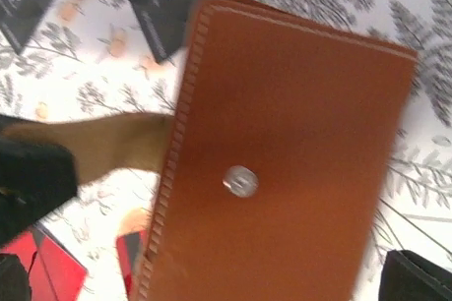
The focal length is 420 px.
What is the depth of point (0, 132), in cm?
10.6
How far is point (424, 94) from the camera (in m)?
0.14
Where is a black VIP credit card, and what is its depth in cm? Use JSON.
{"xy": [16, 5], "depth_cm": 27.3}
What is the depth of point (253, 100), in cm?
12.9
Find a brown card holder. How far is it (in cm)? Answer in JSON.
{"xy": [294, 86], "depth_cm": 12.9}
